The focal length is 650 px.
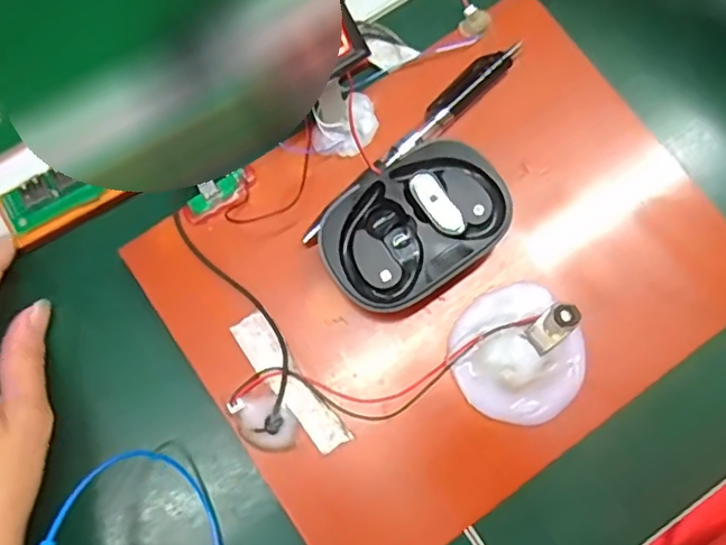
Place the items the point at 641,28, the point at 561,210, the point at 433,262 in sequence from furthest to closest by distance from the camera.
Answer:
the point at 641,28, the point at 561,210, the point at 433,262

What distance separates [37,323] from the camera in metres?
0.33

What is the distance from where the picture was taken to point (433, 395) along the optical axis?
30.5cm

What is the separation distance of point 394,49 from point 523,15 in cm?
6.9

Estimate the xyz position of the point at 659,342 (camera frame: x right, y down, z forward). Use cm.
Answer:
(14.5, 3.4, 31.0)

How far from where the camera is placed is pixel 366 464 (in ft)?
0.99

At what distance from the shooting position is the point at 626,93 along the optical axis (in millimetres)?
420

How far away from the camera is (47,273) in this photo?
34.0cm

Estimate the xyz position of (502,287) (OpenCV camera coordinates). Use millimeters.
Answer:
(67, 7, 310)

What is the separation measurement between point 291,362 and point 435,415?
7.2 cm

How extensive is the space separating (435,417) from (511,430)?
0.115 feet

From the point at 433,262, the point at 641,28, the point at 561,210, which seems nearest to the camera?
the point at 433,262

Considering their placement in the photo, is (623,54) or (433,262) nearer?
(433,262)

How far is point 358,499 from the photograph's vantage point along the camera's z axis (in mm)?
300

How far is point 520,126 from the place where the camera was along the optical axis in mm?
326

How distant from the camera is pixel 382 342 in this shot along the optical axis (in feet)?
1.02

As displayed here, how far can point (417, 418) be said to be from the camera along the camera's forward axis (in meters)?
0.30

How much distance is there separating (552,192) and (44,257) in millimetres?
258

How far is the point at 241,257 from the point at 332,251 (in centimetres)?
5.3

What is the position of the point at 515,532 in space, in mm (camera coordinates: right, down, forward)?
(71, 121, 303)

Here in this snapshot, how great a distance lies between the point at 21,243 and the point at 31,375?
0.07 m

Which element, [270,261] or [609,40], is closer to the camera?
[270,261]

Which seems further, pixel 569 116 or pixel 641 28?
pixel 641 28
